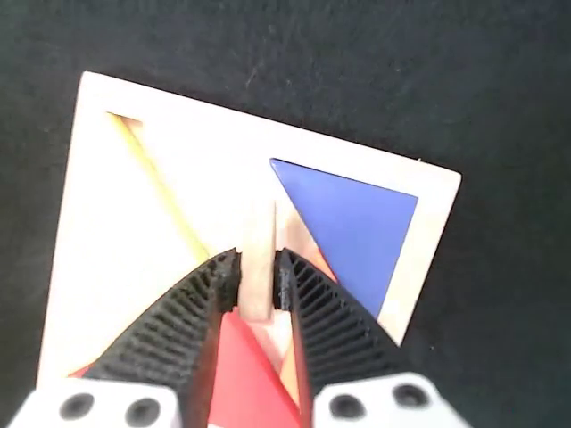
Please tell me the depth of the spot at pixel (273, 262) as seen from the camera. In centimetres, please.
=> 12.5 cm
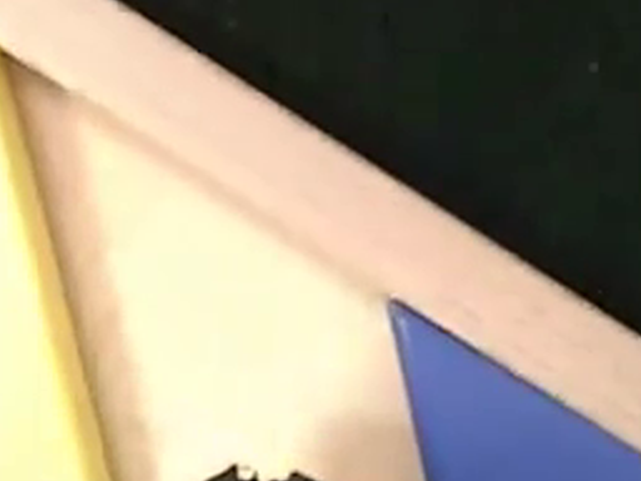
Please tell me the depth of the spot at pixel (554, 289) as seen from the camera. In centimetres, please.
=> 13.0 cm
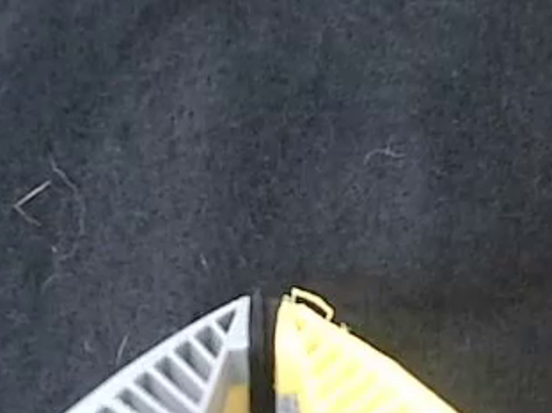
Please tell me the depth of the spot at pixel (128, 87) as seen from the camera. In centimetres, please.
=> 13.0 cm
